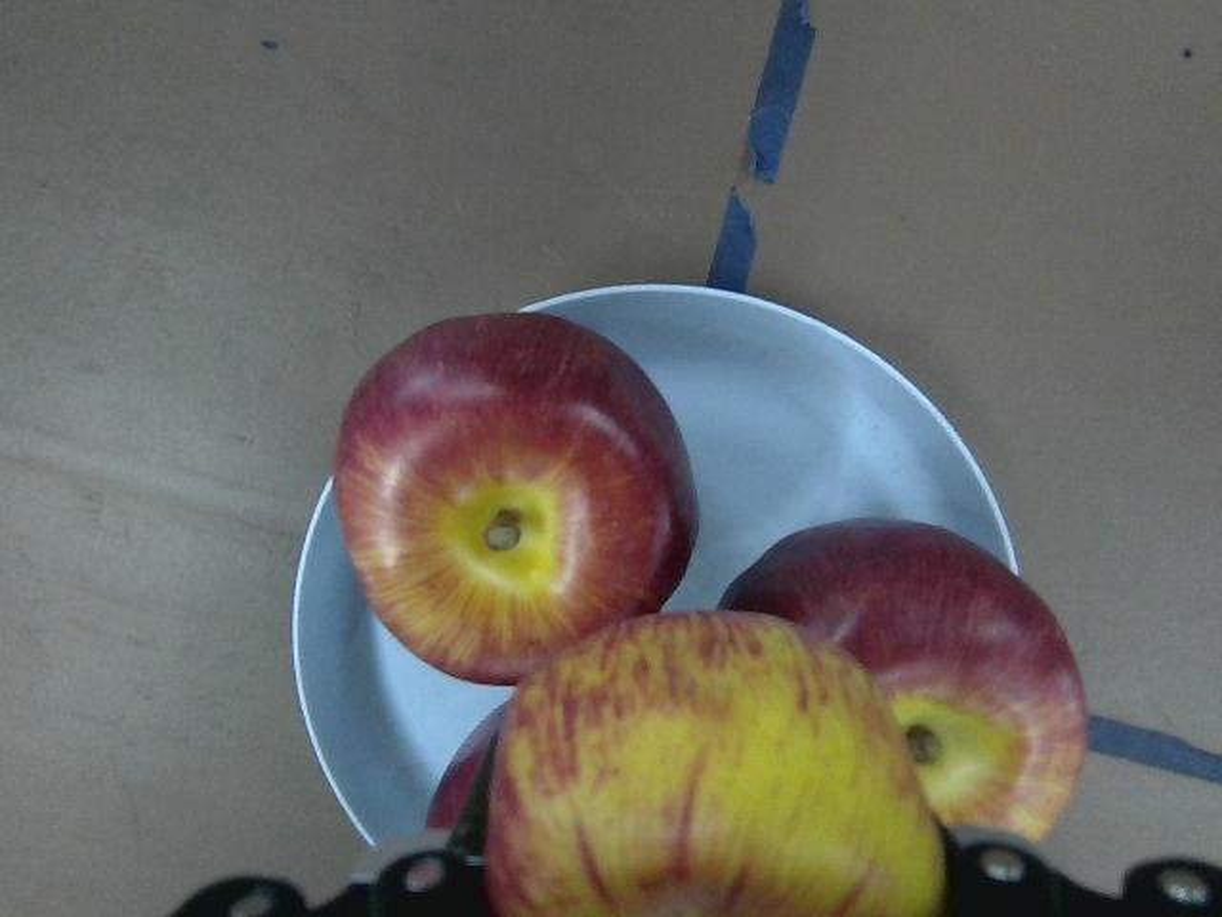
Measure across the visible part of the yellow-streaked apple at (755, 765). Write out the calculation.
Actual size ≈ 5.6 cm
Endpoints: (495, 765), (913, 765)
Size in pixels = 913 − 495 = 418 px
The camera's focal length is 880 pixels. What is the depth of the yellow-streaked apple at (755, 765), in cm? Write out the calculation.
Depth = focal length × actual size / size in pixels = 880 × 5.6 / 418 = 11.8 cm
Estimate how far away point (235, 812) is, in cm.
25.6
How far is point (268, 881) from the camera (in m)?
0.106
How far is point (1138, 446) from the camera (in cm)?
22.9
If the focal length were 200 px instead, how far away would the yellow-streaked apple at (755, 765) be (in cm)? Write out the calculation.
Depth = focal length × actual size / size in pixels = 200 × 5.6 / 418 = 2.7 cm
